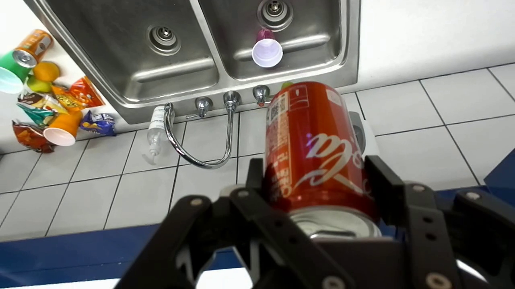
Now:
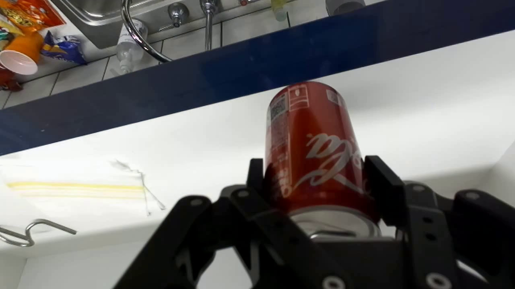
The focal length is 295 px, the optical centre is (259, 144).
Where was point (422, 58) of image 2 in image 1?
hidden
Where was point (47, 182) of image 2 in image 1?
out of view
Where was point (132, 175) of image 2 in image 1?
out of view
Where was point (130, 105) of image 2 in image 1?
hidden
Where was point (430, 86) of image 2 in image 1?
hidden
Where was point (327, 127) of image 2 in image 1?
moved
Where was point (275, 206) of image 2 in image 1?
on the gripper
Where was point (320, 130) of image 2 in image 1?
moved
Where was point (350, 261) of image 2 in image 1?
on the gripper
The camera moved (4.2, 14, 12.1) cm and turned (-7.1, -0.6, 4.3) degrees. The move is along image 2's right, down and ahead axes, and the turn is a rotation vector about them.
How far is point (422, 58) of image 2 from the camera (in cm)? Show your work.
Same point in image 1: hidden, so can't triangulate
Depth by eye ~ 22.5 cm
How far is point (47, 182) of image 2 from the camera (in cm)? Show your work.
Same point in image 1: out of view, so can't triangulate
Depth by eye ~ 34.4 cm
